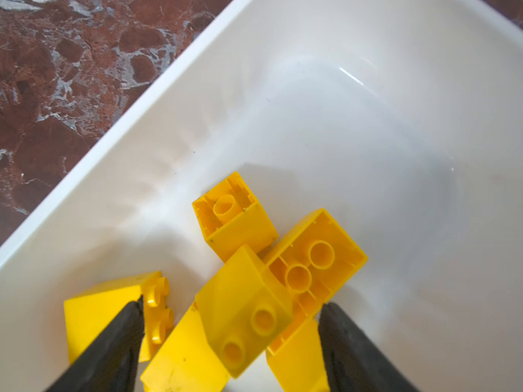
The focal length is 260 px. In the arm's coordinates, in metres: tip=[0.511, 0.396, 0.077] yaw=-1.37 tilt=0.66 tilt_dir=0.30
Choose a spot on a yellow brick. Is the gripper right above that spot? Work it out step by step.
Yellow brick: pixel (243, 300)
Where the gripper would land: (225, 310)
Error right in the image ≈ 0.007 m
Error up in the image ≈ 0.004 m
Image right, in the arm's axes = (cos(yaw), sin(yaw)) = (cos(-1.37), sin(-1.37)) = (0.199, -0.980)
Image up, in the arm's axes = (-sin(yaw), cos(yaw)) = (0.980, 0.199)
Move = error right * image right + error up * image up = 0.007 * (0.199, -0.980) + 0.004 * (0.980, 0.199) = (0.005, -0.006) m
Target = tip + move = (0.511, 0.396) + (0.005, -0.006) = (0.516, 0.390) m
Length of the move = sqrt(0.005^2 + (-0.006)^2) = 0.008 m
Lined up (within 0.02 m)? 0.008 < 0.02, so yes
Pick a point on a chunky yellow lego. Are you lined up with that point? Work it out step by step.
Chunky yellow lego: pixel (233, 219)
Where the gripper would land: (225, 310)
Error right in the image ≈ 0.002 m
Error up in the image ≈ 0.032 m
Image right, in the arm's axes = (cos(yaw), sin(yaw)) = (cos(-1.37), sin(-1.37)) = (0.199, -0.980)
Image up, in the arm's axes = (-sin(yaw), cos(yaw)) = (0.980, 0.199)
Move = error right * image right + error up * image up = 0.002 * (0.199, -0.980) + 0.032 * (0.980, 0.199) = (0.032, 0.004) m
Target = tip + move = (0.511, 0.396) + (0.032, 0.004) = (0.543, 0.400) m
Length of the move = sqrt(0.032^2 + 0.004^2) = 0.032 m
Lined up (within 0.02 m)? 0.032 >= 0.02, so no
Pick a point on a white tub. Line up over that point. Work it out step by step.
White tub: pixel (381, 105)
Where the gripper would land: (225, 310)
Error right in the image ≈ 0.091 m
Error up in the image ≈ 0.094 m
Image right, in the arm's axes = (cos(yaw), sin(yaw)) = (cos(-1.37), sin(-1.37)) = (0.199, -0.980)
Image up, in the arm's axes = (-sin(yaw), cos(yaw)) = (0.980, 0.199)
Move = error right * image right + error up * image up = 0.091 * (0.199, -0.980) + 0.094 * (0.980, 0.199) = (0.110, -0.070) m
Target = tip + move = (0.511, 0.396) + (0.110, -0.070) = (0.621, 0.326) m
Length of the move = sqrt(0.110^2 + (-0.070)^2) = 0.130 m
Lined up before moving (within 0.02 m)? 0.130 >= 0.02, so no
